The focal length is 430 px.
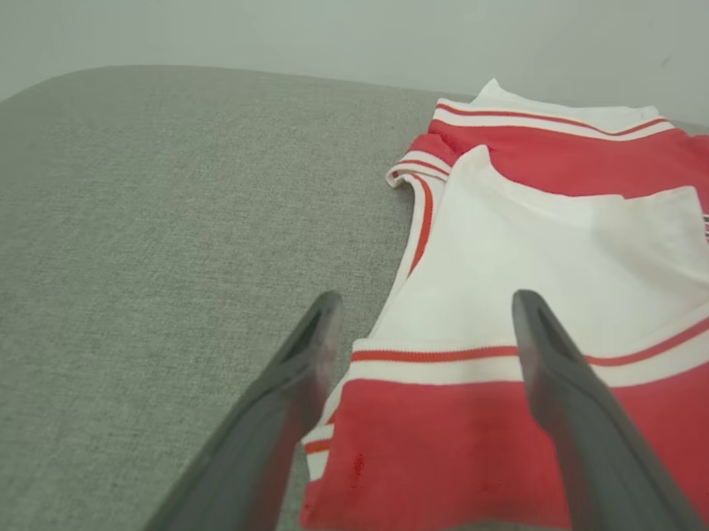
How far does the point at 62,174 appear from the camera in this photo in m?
0.255

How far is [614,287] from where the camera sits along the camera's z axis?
0.537 feet

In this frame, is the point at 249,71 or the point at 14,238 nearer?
the point at 14,238

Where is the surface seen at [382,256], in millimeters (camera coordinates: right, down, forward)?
(13, -4, 190)

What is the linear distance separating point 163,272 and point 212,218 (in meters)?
0.037

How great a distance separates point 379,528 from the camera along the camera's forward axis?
117 mm

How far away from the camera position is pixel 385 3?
46.9 cm

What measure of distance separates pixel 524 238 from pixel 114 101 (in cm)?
29.9

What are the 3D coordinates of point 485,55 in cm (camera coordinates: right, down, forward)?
(14.8, -24.0, 47.8)

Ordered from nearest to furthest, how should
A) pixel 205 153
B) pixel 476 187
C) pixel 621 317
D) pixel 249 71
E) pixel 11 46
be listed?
1. pixel 621 317
2. pixel 476 187
3. pixel 205 153
4. pixel 249 71
5. pixel 11 46

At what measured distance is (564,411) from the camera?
7.0cm

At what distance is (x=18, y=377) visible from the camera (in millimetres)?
161

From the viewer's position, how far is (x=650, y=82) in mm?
453

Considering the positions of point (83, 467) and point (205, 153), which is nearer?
point (83, 467)

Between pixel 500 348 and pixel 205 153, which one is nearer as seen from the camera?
pixel 500 348

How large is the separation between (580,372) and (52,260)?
21.7 centimetres

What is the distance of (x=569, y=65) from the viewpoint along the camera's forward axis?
0.463m

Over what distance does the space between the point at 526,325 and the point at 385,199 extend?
0.138m

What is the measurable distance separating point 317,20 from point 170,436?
482 mm

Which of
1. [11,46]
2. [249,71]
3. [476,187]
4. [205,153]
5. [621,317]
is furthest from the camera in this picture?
[11,46]

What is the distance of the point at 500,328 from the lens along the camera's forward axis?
151mm

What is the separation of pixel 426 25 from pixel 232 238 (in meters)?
0.392

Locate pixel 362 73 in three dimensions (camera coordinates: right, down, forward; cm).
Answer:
(1.1, -22.7, 52.0)
